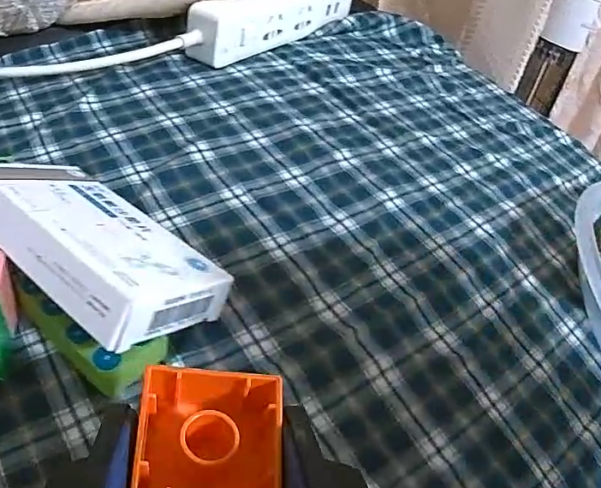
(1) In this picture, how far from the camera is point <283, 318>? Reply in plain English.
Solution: About 21.8 cm.
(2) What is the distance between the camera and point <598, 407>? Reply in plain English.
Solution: It's about 22.1 cm away.
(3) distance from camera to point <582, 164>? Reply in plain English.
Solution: 38.8 cm from the camera.
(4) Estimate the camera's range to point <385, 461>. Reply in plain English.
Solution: Roughly 18.2 cm from the viewpoint.
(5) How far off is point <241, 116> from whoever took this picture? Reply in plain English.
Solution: About 32.2 cm from the camera.
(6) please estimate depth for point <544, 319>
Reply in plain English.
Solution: I'd estimate 25.2 cm.
